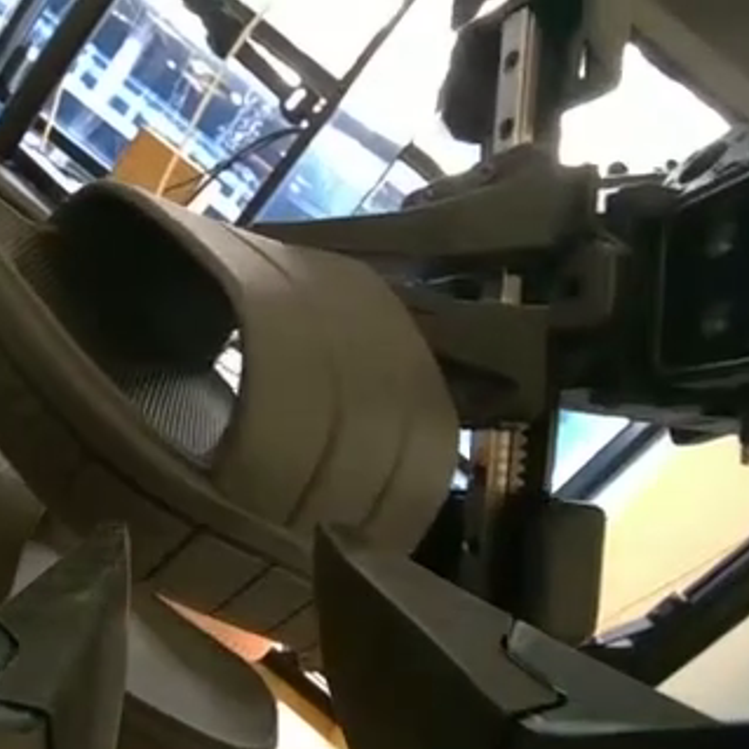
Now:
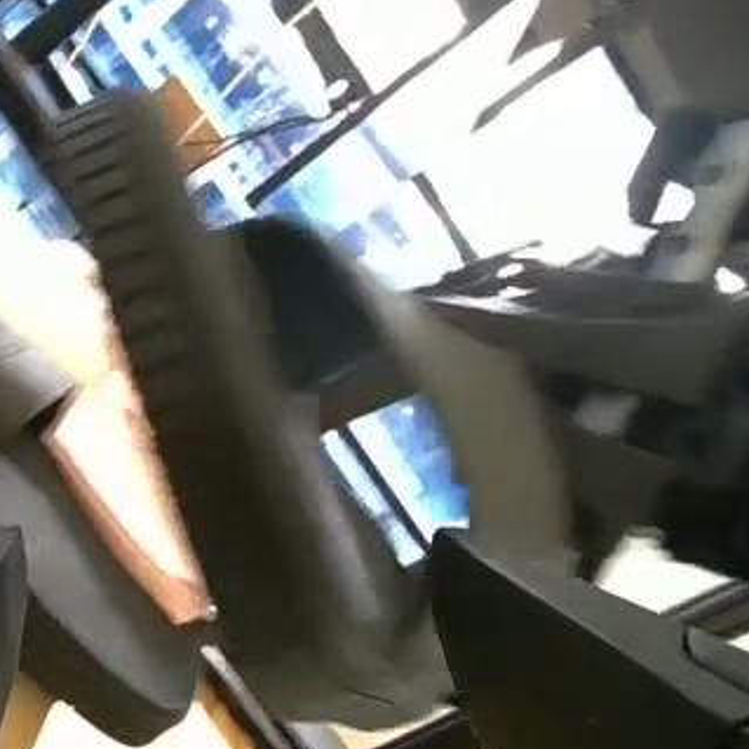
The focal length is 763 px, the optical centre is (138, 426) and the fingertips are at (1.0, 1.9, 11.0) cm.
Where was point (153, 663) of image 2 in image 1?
[231, 706]
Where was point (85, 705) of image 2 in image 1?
out of view
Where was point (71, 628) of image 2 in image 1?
[140, 693]
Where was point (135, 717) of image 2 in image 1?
out of view
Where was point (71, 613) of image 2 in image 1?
[137, 681]
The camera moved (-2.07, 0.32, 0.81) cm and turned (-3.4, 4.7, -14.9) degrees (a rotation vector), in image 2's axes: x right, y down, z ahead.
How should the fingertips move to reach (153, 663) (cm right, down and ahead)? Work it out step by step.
In image 1: (231, 706)
Lens distortion: small
Corrected for the turn = (231, 706) rotated by (3.4, -4.7, 14.9) degrees = (100, 661)
Parallax in x = 100 − 153 = -53 px
Pixels from centre = 100 − 138 = -38 px
Depth = (focal length × move right − pixels from centre × move ahead) / parallax = (763 × (-2.07) − (-38) × 0.81) / (-53) = (-1579.41 − (-30.78)) / (-53) = -1548.63 / (-53) = 29.2 cm
Right of the camera = (x − centre x) × depth / focal length = (153 − 138) × 29.2 / 763 = 0.6 cm
Down from the camera = (y − centre y) × depth / focal length = (663 − 426) × 29.2 / 763 = 9.1 cm
From the fingertips = (right, down, depth) − fingertips = (0.6, 9.1, 29.2) − (1.0, 1.9, 11.0) = (-0.4, 7.2, 18.2) cm
Between the fingers? no
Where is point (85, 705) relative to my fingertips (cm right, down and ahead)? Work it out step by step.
In image 1: out of view, so can't triangulate
Depth ≈ 25.9 cm
Right of the camera = (x − centre x) × depth / focal length = (85 − 138) × 25.9 / 763 = -1.8 cm
Down from the camera = (y − centre y) × depth / focal length = (705 − 426) × 25.9 / 763 = 9.5 cm
From the fingertips = (right, down, depth) − fingertips = (-1.8, 9.5, 25.9) − (1.0, 1.9, 11.0) = (-2.8, 7.6, 14.9) cm
Between the fingers? no
